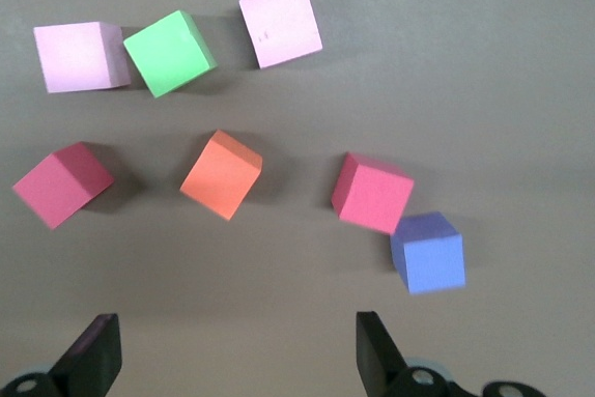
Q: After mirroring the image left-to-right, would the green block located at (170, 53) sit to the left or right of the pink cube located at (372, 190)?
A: right
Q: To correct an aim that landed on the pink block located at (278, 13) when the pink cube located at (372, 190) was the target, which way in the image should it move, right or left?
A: right
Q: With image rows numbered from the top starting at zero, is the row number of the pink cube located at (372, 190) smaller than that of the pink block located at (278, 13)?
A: no
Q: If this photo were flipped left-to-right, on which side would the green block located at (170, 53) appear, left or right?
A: right
